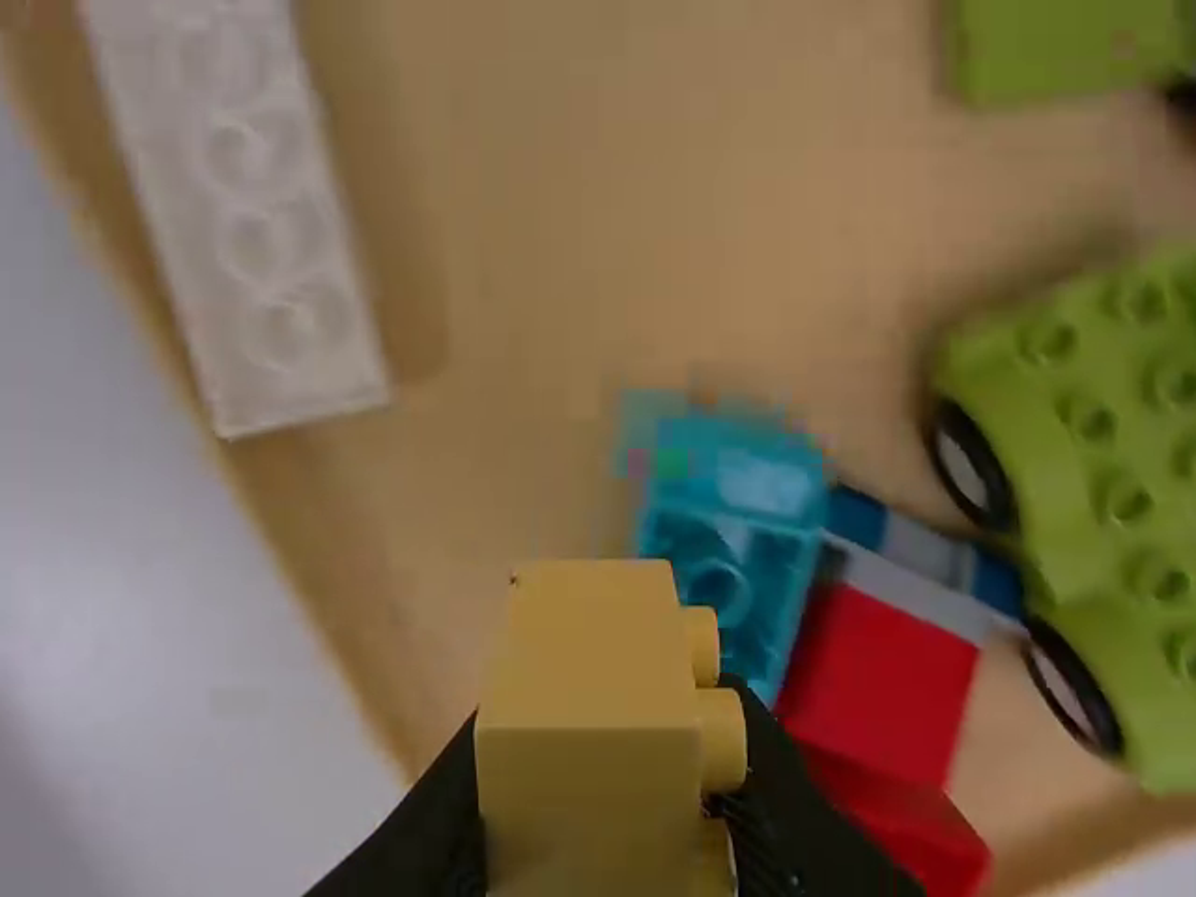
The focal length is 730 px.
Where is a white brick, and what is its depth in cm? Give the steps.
Pixel: (243, 206)
Edges: (145, 227), (332, 174)
Size in the image = √((332 − 145)² + (227 − 174)²) = 194 px
Real size ≈ 3.5 cm
Depth = focal length × real size ÷ size in the image = 730 × 3.5 ÷ 194 = 13.2 cm
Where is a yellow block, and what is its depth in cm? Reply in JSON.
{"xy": [587, 690], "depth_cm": 6.3}
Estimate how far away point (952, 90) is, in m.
0.144
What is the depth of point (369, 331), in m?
0.138
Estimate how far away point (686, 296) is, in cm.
14.9
